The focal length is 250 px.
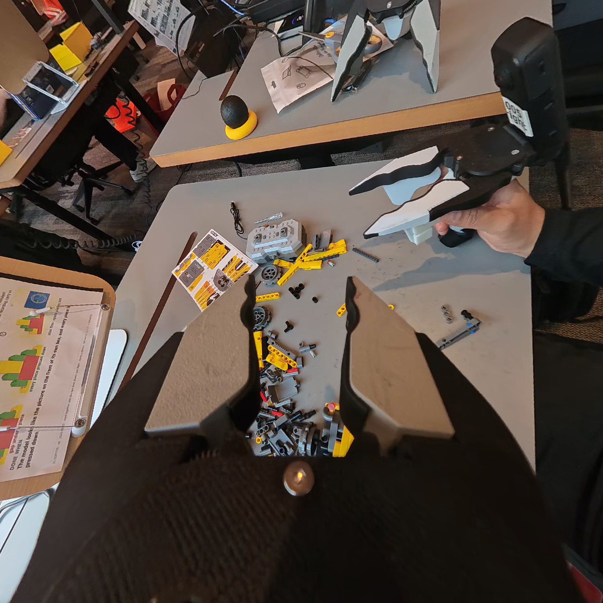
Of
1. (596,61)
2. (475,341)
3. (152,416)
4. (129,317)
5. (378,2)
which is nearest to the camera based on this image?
(152,416)

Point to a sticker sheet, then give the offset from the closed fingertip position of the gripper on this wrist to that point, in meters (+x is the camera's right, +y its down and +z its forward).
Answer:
(214, 269), offset (-0.173, -0.049, 0.348)

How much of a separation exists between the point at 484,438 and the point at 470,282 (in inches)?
12.62

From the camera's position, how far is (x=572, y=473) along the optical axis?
0.992ft

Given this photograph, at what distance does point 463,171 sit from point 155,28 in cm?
344.0

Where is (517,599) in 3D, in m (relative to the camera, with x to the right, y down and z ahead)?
(0.031, 0.043, 0.037)

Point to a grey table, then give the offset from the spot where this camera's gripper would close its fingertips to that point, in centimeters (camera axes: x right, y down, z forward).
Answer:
(489,375), offset (20.8, 9.7, 12.7)

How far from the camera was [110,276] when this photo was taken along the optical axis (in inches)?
70.36

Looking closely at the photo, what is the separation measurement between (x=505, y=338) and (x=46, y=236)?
2.368 metres

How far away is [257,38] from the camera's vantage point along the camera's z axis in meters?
0.654

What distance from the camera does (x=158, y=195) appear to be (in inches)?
77.92

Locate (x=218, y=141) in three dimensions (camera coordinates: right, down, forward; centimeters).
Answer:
(-17.2, -33.2, 52.5)

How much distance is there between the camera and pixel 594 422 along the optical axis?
0.302 meters

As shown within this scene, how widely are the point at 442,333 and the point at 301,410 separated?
20.4cm

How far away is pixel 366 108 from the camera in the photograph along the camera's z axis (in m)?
0.402

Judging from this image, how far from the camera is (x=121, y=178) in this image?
2.348 metres

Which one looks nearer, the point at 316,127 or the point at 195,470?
the point at 195,470

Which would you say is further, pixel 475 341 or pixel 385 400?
pixel 475 341

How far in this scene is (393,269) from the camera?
1.207ft
